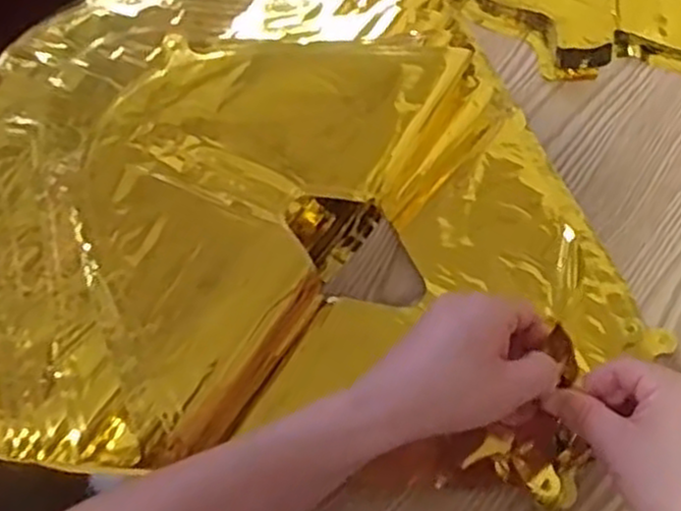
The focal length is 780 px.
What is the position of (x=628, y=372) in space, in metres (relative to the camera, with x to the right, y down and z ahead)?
(0.149, 0.061, 0.390)

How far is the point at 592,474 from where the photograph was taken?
1.387ft

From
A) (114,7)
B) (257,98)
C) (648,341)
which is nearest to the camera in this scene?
(648,341)

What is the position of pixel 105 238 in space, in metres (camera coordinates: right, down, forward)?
(-0.132, -0.011, 0.489)

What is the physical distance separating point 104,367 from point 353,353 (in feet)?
0.438

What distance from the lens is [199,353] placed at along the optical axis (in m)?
0.454

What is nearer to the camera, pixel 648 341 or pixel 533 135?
pixel 648 341

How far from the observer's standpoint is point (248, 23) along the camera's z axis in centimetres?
54.6

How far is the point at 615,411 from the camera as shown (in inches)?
15.90

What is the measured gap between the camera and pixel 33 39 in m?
0.591

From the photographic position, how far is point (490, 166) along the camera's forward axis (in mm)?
497

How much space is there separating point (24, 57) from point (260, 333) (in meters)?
0.280

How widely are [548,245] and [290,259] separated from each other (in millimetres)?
156

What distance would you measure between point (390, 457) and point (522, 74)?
10.71 inches

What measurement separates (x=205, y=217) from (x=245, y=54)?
4.17 inches

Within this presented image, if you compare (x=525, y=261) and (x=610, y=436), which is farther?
(x=525, y=261)

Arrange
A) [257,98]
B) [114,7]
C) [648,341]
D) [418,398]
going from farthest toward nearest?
[114,7], [257,98], [648,341], [418,398]

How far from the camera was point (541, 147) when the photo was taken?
50.6 cm

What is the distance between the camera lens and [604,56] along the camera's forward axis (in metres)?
0.512

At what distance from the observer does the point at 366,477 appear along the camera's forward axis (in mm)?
442

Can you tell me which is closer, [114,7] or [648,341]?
[648,341]

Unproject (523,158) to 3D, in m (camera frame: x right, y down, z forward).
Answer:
(0.121, -0.064, 0.500)

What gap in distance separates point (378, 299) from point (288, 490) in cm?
13.7
